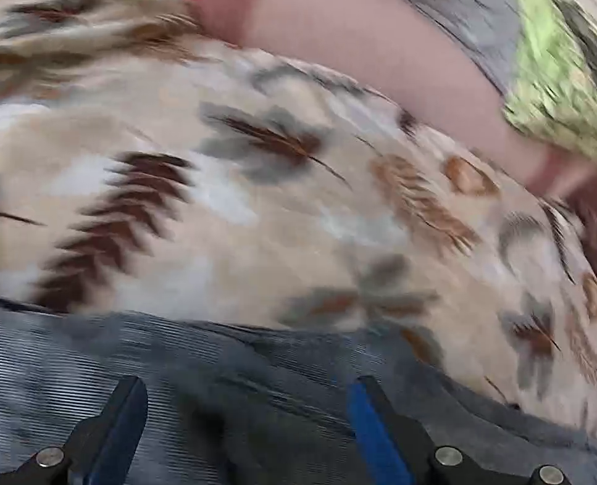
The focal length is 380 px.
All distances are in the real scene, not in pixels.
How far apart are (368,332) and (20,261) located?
229 mm

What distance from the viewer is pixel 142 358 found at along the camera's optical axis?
151mm

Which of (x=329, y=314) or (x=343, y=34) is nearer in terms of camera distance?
(x=329, y=314)

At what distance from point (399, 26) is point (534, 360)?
503 mm

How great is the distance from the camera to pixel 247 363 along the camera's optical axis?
184mm

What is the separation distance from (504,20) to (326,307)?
56.1 cm

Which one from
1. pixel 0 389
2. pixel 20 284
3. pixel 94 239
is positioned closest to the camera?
pixel 0 389

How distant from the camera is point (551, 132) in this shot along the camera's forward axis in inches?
21.47

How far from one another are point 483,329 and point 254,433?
286 millimetres

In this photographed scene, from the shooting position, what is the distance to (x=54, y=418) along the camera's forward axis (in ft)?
0.379

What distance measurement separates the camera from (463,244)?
1.353 feet

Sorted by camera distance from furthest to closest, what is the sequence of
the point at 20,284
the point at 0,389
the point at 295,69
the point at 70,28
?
1. the point at 295,69
2. the point at 70,28
3. the point at 20,284
4. the point at 0,389

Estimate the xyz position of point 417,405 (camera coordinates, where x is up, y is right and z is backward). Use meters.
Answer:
(-0.110, 0.086, -0.238)

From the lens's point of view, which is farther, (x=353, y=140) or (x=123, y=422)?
(x=353, y=140)

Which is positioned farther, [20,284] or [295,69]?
[295,69]

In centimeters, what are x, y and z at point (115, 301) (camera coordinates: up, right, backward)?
(-3.4, -10.8, -20.3)

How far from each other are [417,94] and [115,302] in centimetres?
56.4

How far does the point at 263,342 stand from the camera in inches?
8.10

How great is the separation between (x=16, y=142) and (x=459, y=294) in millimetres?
418

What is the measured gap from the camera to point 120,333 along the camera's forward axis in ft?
0.513

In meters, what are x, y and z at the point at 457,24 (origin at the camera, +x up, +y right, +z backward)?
(0.353, 0.265, -0.499)

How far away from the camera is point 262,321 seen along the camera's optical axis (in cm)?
24.3

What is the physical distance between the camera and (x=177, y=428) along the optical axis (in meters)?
0.137
